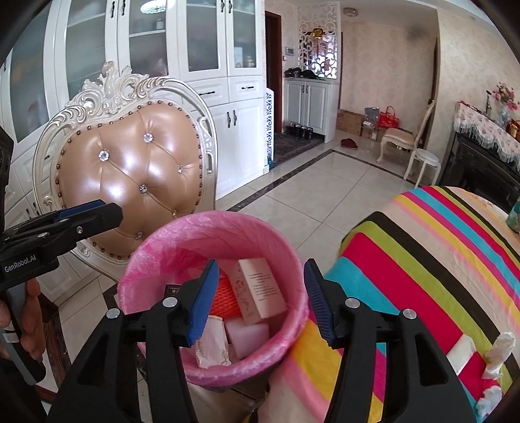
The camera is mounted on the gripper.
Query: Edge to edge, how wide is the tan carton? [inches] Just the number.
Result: 2.7
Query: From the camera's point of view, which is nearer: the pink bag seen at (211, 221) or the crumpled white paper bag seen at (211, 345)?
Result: crumpled white paper bag
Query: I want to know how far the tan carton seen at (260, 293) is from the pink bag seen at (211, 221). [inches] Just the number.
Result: 5.2
